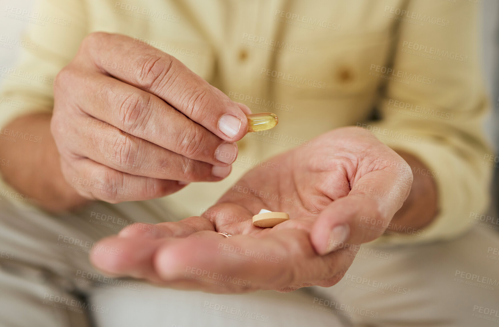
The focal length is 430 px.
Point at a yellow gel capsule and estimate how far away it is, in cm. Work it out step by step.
Location: (261, 122)
Edge pixels: (248, 124), (277, 119)
Apparent size = √((277 - 248)² + (124 - 119)²) = 29 px
Physical size ≈ 1.5 cm
Depth = focal length × physical size / apparent size = 430 × 1.5 / 29 = 22.2 cm
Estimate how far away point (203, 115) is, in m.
0.200
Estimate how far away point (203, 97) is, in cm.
20.0
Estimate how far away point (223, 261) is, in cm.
14.0
